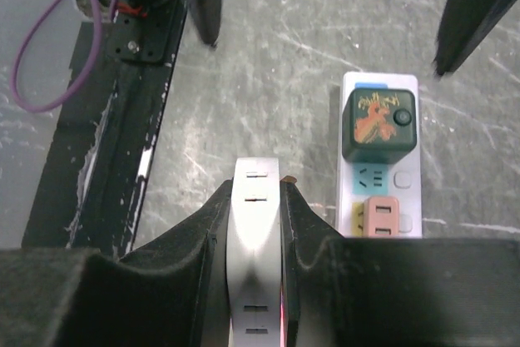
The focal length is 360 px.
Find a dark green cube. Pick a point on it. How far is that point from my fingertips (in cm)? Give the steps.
Where the fingertips would meet: at (261, 191), depth ≈ 14.9 cm
Dark green cube: at (379, 114), depth ≈ 30.9 cm
Ahead = object depth - fingertip depth = 30.9 - 14.9 = 16.0 cm
Right of the fingertips ≈ 9.5 cm
Down from the fingertips ≈ -4.5 cm
Straight-line distance = sqrt(ahead^2 + right^2 + down^2) = sqrt(16.0^2 + 9.5^2 + (-4.5)^2) = 19.1 cm
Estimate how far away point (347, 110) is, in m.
0.329
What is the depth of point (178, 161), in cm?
39.9
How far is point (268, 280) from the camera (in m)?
0.107
